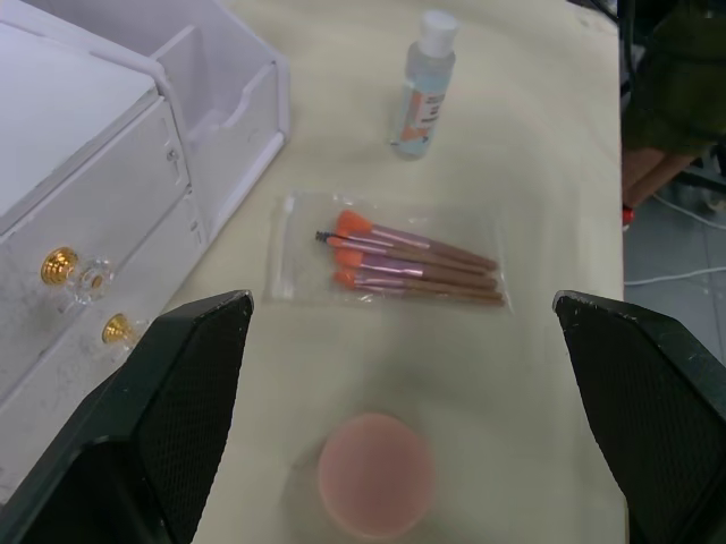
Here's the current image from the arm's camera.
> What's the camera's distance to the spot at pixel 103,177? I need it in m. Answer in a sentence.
Seen from the camera, the spot at pixel 103,177 lies at a depth of 0.159 m.
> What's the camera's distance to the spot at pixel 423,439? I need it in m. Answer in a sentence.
Seen from the camera, the spot at pixel 423,439 lies at a depth of 0.230 m.
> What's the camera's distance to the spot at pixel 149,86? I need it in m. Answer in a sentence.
Seen from the camera, the spot at pixel 149,86 lies at a depth of 0.179 m.
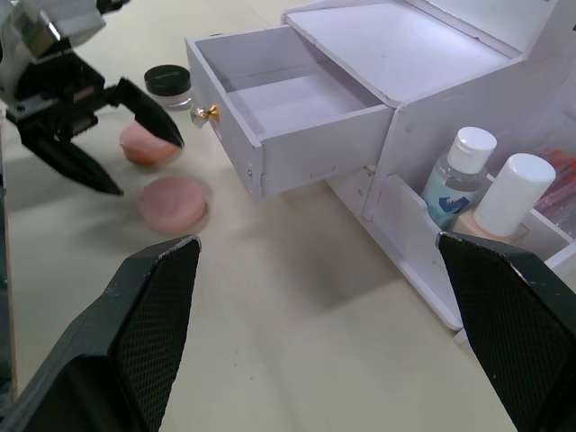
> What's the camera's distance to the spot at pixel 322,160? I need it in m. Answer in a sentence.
Seen from the camera, the spot at pixel 322,160 lies at a depth of 0.224 m.
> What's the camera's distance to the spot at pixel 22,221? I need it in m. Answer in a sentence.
Seen from the camera, the spot at pixel 22,221 lies at a depth of 0.284 m.
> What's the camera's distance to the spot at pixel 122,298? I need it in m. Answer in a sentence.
Seen from the camera, the spot at pixel 122,298 lies at a depth of 0.063 m.
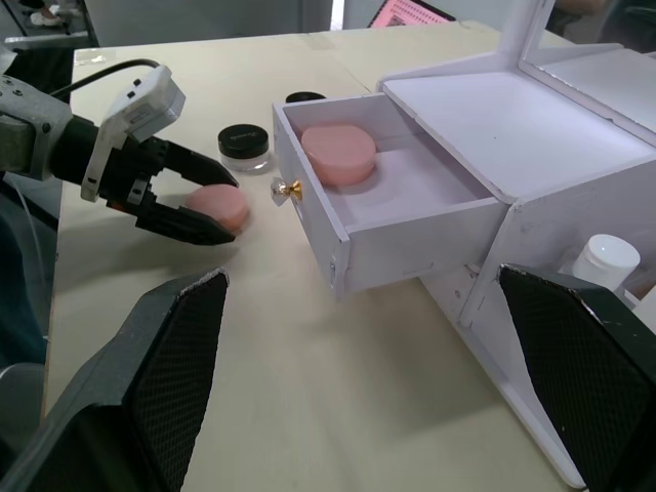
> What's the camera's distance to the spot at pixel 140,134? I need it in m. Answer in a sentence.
Seen from the camera, the spot at pixel 140,134 lies at a depth of 0.273 m.
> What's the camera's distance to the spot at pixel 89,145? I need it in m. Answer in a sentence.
Seen from the camera, the spot at pixel 89,145 lies at a depth of 0.284 m.
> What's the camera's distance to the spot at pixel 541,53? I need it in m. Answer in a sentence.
Seen from the camera, the spot at pixel 541,53 lies at a depth of 0.337 m.
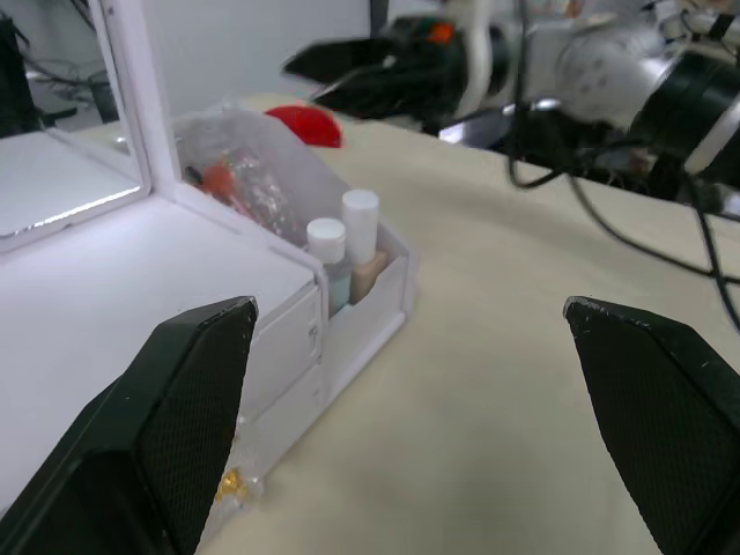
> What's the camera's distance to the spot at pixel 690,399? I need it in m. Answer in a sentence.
Seen from the camera, the spot at pixel 690,399 lies at a depth of 0.063 m.
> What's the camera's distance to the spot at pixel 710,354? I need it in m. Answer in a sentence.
Seen from the camera, the spot at pixel 710,354 lies at a depth of 0.068 m.
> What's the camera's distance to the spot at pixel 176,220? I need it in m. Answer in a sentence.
Seen from the camera, the spot at pixel 176,220 lies at a depth of 0.268 m.
